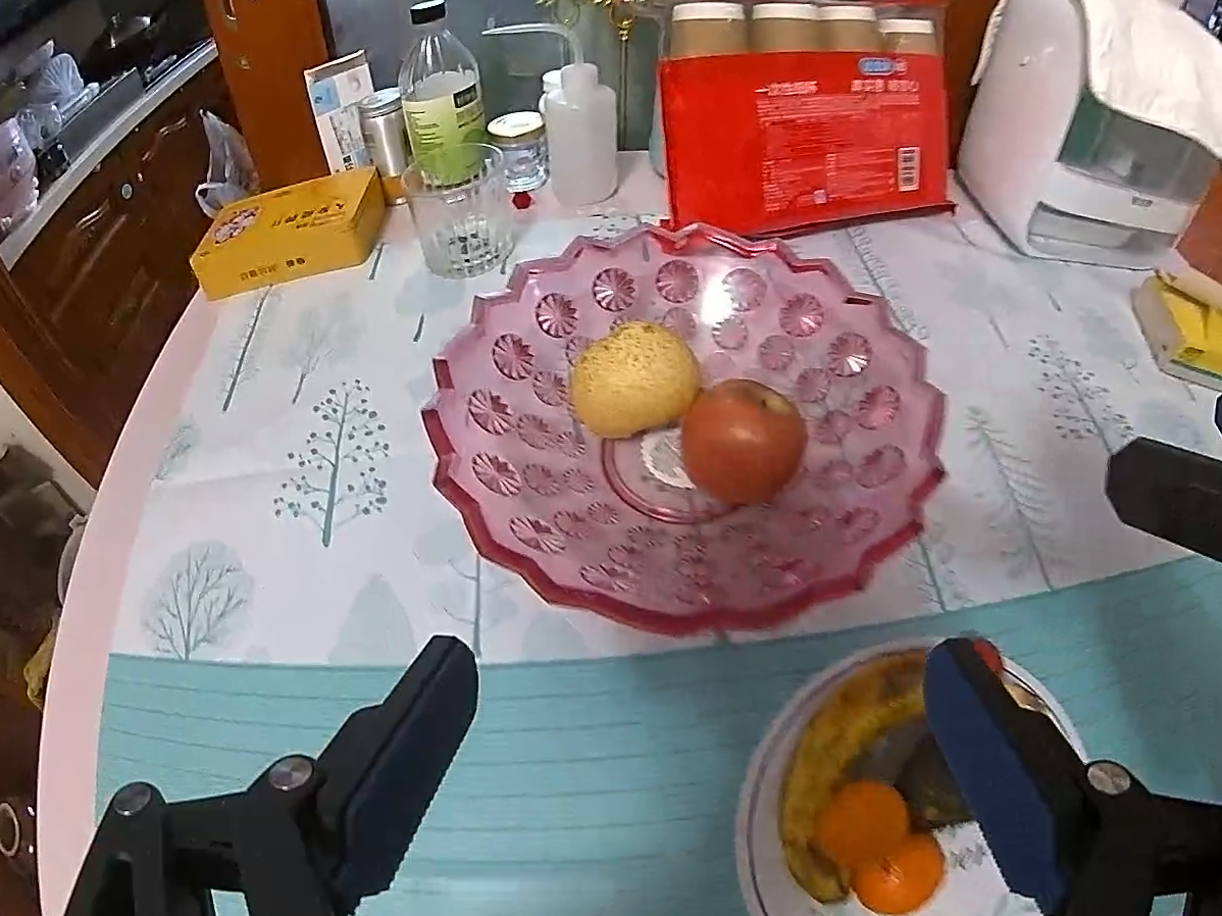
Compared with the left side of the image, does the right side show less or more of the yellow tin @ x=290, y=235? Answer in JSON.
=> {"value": "less"}
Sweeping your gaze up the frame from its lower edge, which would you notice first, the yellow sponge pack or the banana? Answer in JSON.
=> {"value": "the banana"}
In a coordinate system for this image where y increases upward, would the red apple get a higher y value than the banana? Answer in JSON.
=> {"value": "yes"}
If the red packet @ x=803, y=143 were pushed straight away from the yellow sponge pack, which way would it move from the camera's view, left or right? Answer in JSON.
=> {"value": "left"}
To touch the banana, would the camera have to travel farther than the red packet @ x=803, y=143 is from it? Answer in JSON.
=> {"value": "no"}
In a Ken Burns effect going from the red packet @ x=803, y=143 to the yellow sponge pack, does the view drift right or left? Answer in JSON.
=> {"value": "right"}
